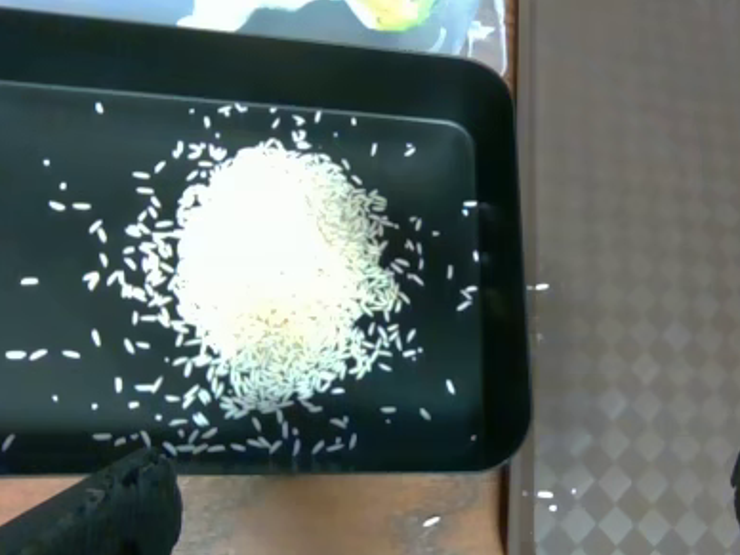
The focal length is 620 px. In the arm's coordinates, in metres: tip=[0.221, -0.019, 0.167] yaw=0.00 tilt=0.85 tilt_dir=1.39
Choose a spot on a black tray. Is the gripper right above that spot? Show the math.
Black tray: at (0, 103)
Spot straight below the gripper: (361, 494)
Error right in the image ≈ -0.176 m
Error up in the image ≈ 0.166 m
Image right, in the arm's axes = (cos(yaw), sin(yaw)) = (cos(0.00), sin(0.00)) = (1.000, 0.000)
Image up, in the arm's axes = (-sin(yaw), cos(yaw)) = (0.000, 1.000)
Move = error right × image right + error up × image up = -0.176 × (1.000, 0.000) + 0.166 × (0.000, 1.000) = (-0.176, 0.166) m
Target = tip + move = (0.221, -0.019) + (-0.176, 0.166) = (0.045, 0.147) m
Length of the move = √((-0.176)² + 0.166²) = 0.242 m
Lined up (within 0.02 m)? 0.242 ≥ 0.02, so no
